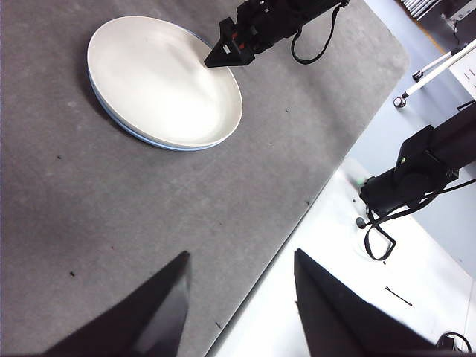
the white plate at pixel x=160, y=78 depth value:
18 inches
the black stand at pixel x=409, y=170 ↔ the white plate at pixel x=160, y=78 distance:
14 inches
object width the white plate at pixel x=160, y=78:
8 inches
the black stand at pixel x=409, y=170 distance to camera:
18 inches
